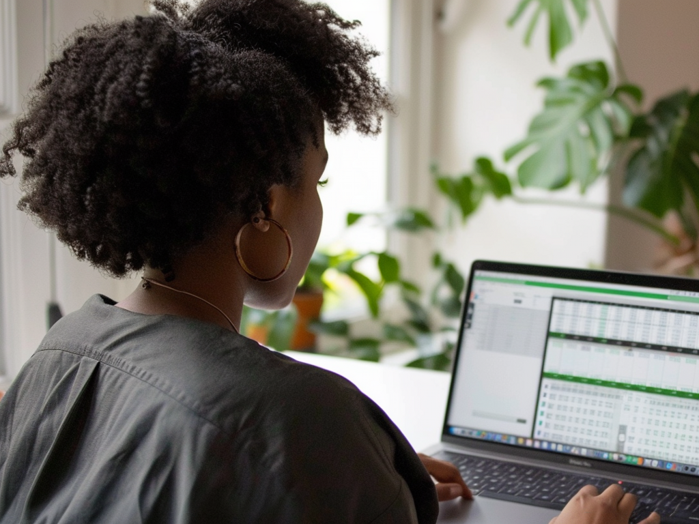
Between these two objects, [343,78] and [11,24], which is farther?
[11,24]

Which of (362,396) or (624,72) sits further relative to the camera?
(624,72)

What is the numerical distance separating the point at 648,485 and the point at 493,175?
4.29 feet

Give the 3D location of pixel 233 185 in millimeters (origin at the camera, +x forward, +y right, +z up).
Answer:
(793, -100, 66)

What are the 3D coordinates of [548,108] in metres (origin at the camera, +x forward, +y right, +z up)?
(2.26, 0.50, 0.39)

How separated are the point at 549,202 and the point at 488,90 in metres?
0.41

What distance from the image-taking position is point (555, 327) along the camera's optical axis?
1.17 metres

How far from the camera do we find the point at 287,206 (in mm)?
867

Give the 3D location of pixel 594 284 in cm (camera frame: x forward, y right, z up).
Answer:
(116, 32, -3)

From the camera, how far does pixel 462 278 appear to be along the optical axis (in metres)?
2.18

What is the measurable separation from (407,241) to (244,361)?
2008mm

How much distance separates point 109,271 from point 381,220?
4.62 feet

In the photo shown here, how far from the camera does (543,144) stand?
7.23 ft

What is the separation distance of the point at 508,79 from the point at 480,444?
1.58 meters

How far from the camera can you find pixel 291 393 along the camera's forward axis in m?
0.70

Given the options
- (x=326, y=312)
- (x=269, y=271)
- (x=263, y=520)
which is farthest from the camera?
(x=326, y=312)

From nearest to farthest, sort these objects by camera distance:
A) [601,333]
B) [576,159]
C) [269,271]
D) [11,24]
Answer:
[269,271] → [601,333] → [11,24] → [576,159]

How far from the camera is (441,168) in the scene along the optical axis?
8.90 feet

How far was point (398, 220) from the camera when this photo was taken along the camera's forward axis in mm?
2247

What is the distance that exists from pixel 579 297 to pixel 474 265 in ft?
0.51

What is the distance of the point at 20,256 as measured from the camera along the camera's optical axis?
5.20 feet

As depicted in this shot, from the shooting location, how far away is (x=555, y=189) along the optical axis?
85.1 inches

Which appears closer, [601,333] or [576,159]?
[601,333]
